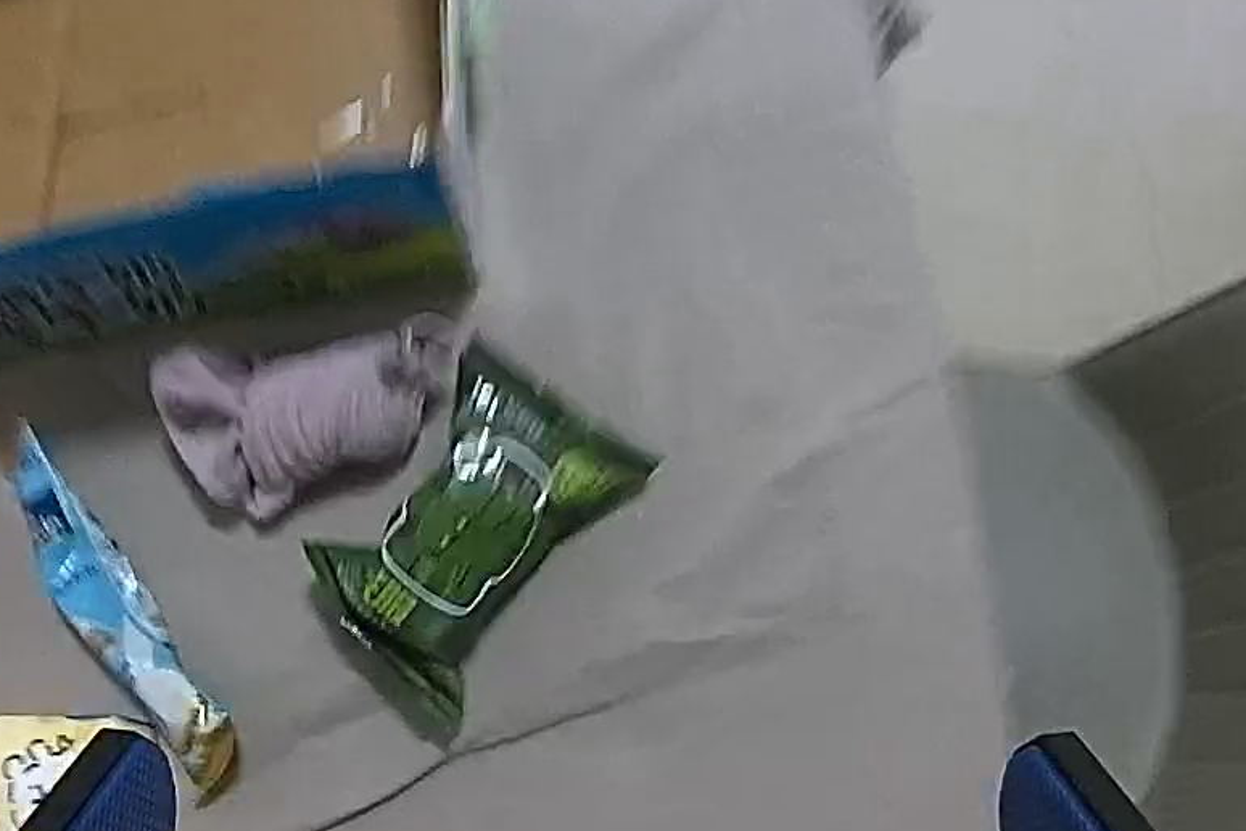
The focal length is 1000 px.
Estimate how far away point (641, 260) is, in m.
0.389
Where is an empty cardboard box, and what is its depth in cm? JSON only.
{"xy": [113, 68], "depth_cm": 41.2}
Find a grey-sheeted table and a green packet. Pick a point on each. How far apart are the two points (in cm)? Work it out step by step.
Grey-sheeted table: at (676, 651), depth ≈ 35.0 cm
Green packet: at (483, 522), depth ≈ 35.2 cm
Gap in the image plane ≈ 8.3 cm
Depth gap = 35.2 − 35.0 = 0.2 cm
Total distance = √(gap in the image plane² + depth gap²) = √(8.3² + 0.2²) = 8.3 cm
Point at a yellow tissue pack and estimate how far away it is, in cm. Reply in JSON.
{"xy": [0, 788], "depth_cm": 33.3}
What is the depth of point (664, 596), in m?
0.355
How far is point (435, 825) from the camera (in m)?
0.334
